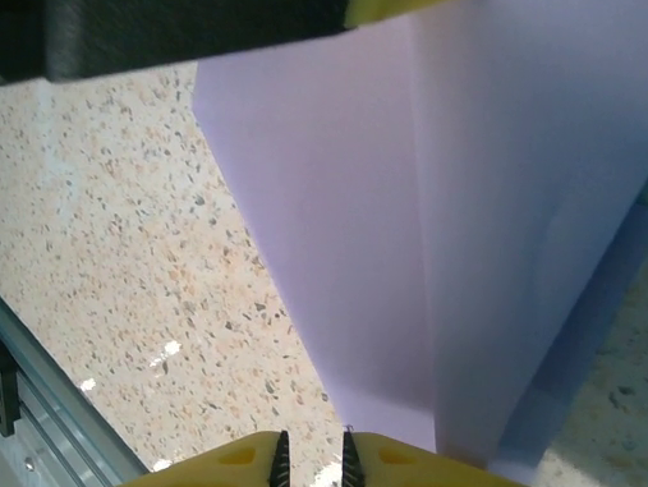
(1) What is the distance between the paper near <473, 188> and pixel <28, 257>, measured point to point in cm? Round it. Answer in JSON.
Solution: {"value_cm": 25}
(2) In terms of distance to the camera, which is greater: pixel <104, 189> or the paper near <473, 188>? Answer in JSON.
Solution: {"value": "pixel <104, 189>"}
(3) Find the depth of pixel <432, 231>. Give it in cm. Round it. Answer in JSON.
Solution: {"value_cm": 10}
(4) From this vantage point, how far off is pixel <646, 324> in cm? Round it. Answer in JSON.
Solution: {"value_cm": 8}
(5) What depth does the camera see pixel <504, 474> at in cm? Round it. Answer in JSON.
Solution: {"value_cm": 10}
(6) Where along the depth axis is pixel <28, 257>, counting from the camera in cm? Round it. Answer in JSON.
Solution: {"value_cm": 26}
